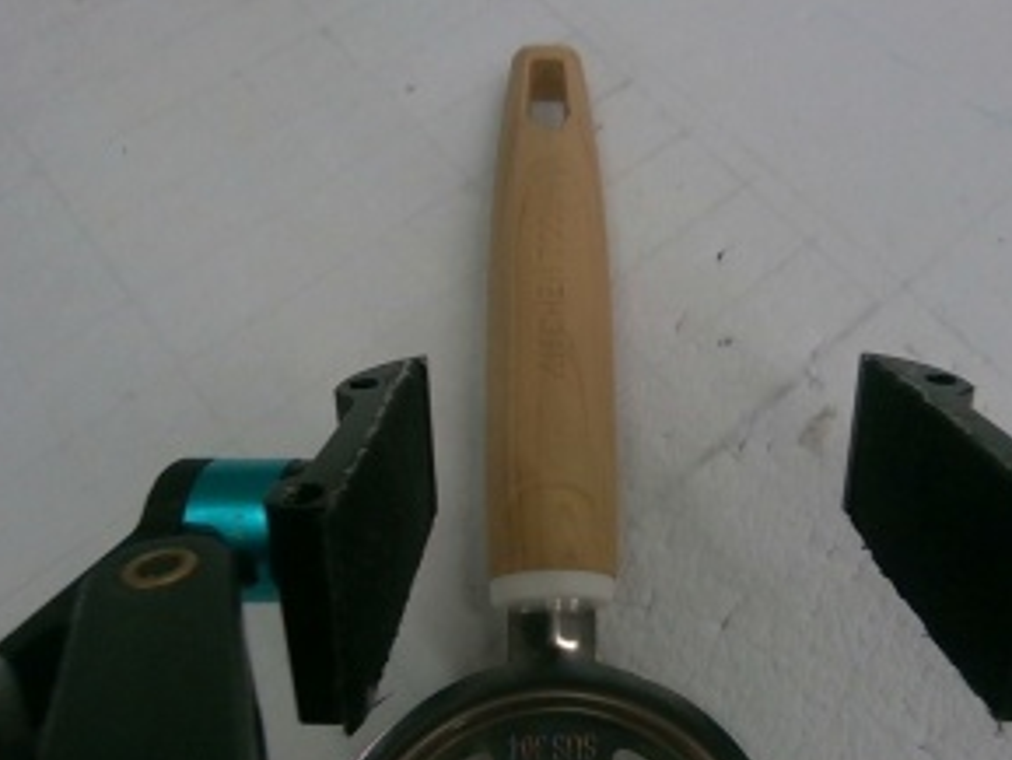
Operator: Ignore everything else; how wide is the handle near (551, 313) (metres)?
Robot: About 0.022 metres
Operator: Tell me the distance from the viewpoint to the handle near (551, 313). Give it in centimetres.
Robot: About 13.6 centimetres
